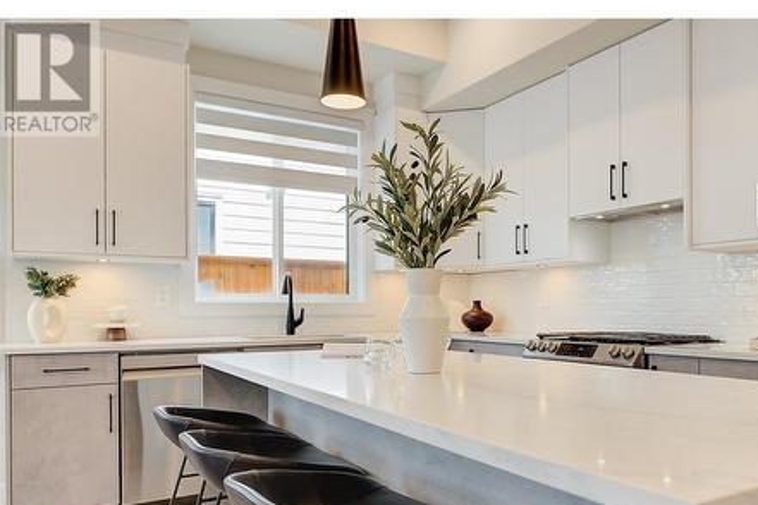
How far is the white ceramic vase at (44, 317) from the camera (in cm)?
352.7
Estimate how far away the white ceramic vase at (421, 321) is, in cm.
196.1
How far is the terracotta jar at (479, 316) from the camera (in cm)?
486.3
